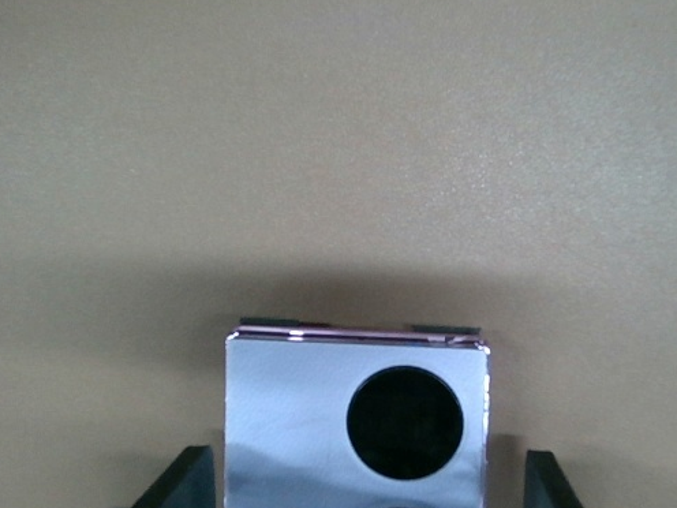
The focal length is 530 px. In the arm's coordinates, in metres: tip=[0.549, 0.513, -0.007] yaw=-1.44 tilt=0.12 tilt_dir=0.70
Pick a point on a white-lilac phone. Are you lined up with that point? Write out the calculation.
White-lilac phone: at (356, 464)
Where the gripper would land: (374, 460)
Error right in the image ≈ -0.001 m
Error up in the image ≈ 0.007 m
Image right, in the arm's axes = (cos(yaw), sin(yaw)) = (cos(-1.44), sin(-1.44)) = (0.130, -0.991)
Image up, in the arm's axes = (-sin(yaw), cos(yaw)) = (0.991, 0.130)
Move = error right × image right + error up × image up = -0.001 × (0.130, -0.991) + 0.007 × (0.991, 0.130) = (0.007, 0.002) m
Target = tip + move = (0.549, 0.513) + (0.007, 0.002) = (0.556, 0.515) m
Length of the move = √(0.007² + 0.002²) = 0.007 m
Lined up (within 0.02 m)? 0.007 < 0.02, so yes
